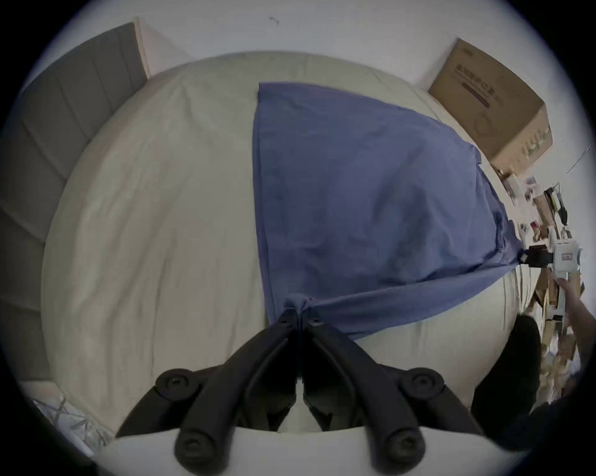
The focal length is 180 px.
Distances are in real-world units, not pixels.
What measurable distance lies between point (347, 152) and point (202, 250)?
201 mm

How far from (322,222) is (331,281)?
55mm

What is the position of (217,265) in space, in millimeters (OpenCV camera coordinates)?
(-69, 23, 141)

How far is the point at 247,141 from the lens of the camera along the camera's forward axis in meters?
0.200

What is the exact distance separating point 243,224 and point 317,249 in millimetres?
71

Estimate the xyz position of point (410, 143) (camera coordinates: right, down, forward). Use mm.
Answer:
(196, -167, 239)

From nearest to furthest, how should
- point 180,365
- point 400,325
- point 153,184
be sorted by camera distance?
point 180,365 < point 400,325 < point 153,184

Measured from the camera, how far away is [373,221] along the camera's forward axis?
169 mm

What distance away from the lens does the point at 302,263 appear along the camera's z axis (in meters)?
0.146

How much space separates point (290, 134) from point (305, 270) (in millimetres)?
178

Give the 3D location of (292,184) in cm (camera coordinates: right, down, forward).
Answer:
(-0.6, -5.6, 17.7)

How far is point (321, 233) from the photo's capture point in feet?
0.519

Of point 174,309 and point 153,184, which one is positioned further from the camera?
point 153,184

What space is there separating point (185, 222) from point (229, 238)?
0.168ft

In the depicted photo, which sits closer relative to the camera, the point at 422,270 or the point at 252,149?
the point at 422,270

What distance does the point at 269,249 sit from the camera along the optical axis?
150mm

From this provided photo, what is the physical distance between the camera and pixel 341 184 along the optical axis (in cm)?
18.2

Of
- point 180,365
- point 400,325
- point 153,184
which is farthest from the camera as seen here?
point 153,184

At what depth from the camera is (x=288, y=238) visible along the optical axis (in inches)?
6.05

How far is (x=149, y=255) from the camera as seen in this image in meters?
0.134

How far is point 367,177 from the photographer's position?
7.52 inches

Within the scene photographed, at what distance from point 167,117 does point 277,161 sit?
10.15 inches

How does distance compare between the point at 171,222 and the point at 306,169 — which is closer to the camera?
the point at 171,222
